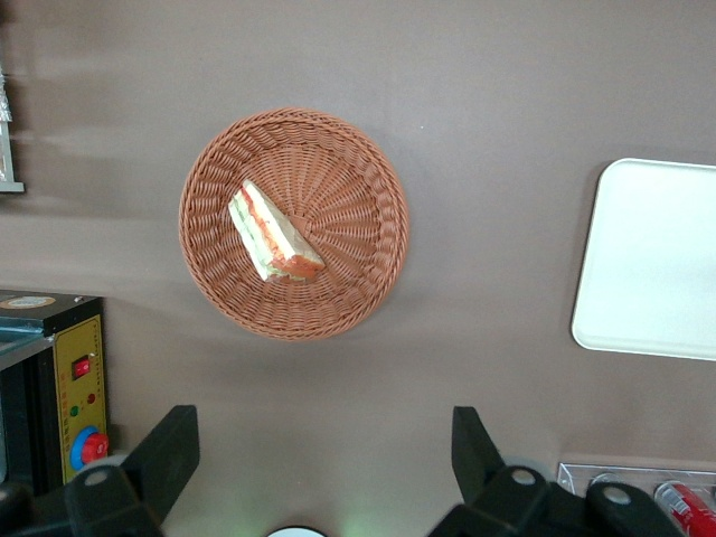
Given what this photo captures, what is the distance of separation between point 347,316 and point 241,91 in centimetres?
32.8

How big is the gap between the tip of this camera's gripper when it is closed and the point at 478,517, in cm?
8.6

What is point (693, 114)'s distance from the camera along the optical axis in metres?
0.56

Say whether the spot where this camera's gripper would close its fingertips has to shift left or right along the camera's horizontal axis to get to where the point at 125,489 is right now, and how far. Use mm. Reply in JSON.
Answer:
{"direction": "left", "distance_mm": 43}

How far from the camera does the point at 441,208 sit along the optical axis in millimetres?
591

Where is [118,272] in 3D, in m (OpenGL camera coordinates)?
(-0.349, 0.003, -0.620)

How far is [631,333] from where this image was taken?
2.010 feet

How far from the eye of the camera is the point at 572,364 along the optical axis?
627mm

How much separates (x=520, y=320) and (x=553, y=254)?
0.10 m

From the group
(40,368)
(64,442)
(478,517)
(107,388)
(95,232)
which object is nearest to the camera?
(478,517)

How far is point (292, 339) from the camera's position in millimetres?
578

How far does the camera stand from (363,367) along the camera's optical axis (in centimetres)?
63.7

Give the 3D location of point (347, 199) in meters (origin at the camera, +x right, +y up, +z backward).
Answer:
(-0.018, 0.100, -0.581)

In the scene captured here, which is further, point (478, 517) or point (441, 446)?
point (441, 446)

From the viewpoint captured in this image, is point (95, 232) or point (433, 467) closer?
point (95, 232)

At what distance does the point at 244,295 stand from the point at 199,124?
0.780 feet

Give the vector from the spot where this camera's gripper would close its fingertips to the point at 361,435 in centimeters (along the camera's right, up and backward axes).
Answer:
(1.3, -19.3, -49.4)

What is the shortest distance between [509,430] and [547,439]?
60mm

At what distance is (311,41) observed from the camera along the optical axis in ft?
1.82

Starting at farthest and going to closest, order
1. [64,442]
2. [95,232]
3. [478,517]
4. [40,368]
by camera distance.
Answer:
1. [95,232]
2. [64,442]
3. [40,368]
4. [478,517]

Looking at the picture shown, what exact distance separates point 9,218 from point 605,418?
0.91 meters

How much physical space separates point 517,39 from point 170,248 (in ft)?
1.77

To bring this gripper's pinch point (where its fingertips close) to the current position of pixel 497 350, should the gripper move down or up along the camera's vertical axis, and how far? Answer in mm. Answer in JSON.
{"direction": "down", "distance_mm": 58}

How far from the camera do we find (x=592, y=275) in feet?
1.96

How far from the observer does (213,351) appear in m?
0.64

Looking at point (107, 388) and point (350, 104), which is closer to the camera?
point (350, 104)

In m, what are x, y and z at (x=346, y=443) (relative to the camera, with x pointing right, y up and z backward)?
(-0.023, -0.259, -0.661)
